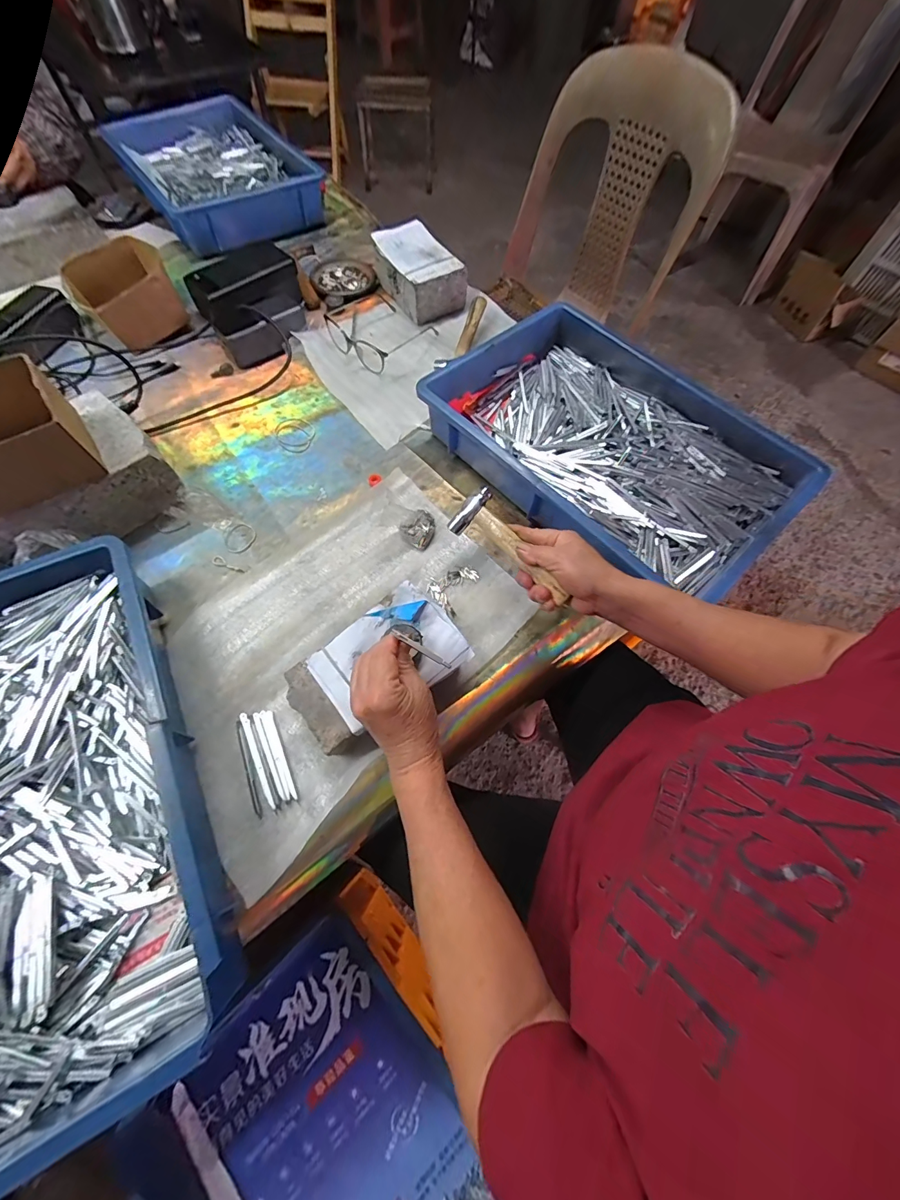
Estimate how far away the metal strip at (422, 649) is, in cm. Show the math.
Edges: (390, 629), (449, 669)
Physical size ~ 6.0 cm
Apparent size = sqrt((449 - 390)**2 + (669 - 629)**2) = 71 px
Focal length ~ 410 px
Depth = focal length * physical size / apparent size = 410 * 6.0 / 71 = 34.6 cm
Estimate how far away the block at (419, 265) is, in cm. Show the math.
Edges: (402, 223), (439, 320)
Physical size ~ 17.6 cm
Apparent size = sqrt((439 - 402)**2 + (320 - 223)**2) = 104 px
Depth = focal length * physical size / apparent size = 410 * 17.6 / 104 = 69.4 cm
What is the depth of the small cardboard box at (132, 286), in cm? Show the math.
Edges: (99, 246), (149, 349)
Physical size ~ 17.7 cm
Apparent size = sqrt((149 - 99)**2 + (349 - 246)**2) = 114 px
Depth = focal length * physical size / apparent size = 410 * 17.7 / 114 = 63.7 cm
